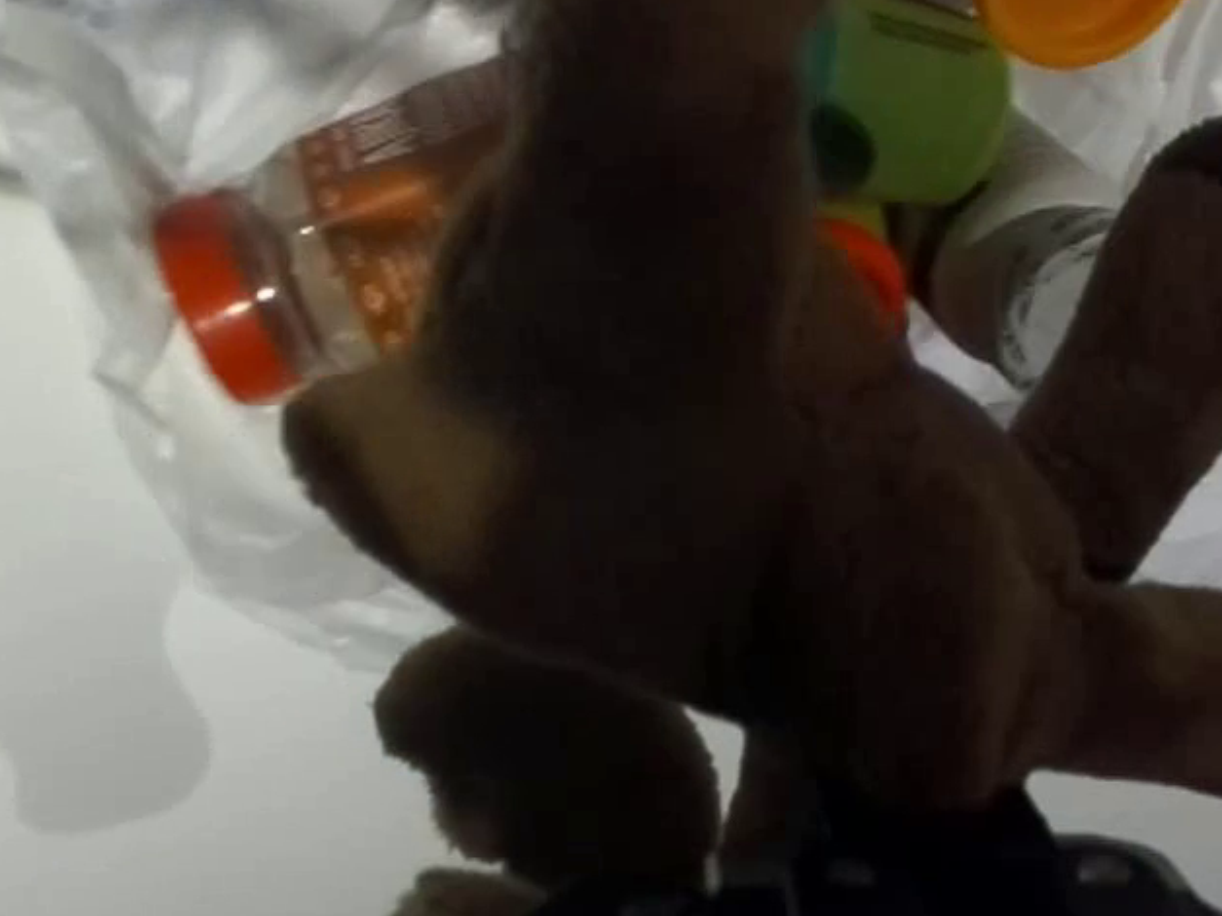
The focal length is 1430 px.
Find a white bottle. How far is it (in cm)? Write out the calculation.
Pixel: (1024, 234)
Edges: (955, 344), (1087, 164)
Size in pixels = √((1087 - 955)² + (344 - 164)²) = 223 px
Real size ≈ 4.6 cm
Depth = focal length · real size / size in pixels = 1430 · 4.6 / 223 = 29.5 cm
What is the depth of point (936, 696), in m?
0.128
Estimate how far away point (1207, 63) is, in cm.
33.1
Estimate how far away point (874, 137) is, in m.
0.280
